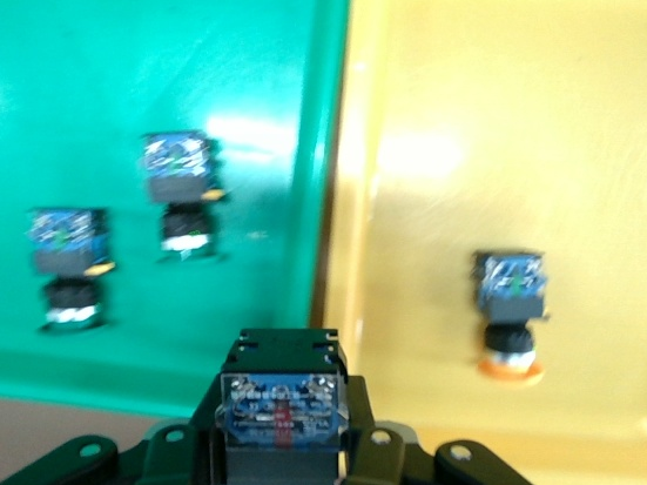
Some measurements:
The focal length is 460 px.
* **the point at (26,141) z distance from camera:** 279 mm
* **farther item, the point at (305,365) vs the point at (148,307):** The point at (148,307)
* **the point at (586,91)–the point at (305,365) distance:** 255 mm
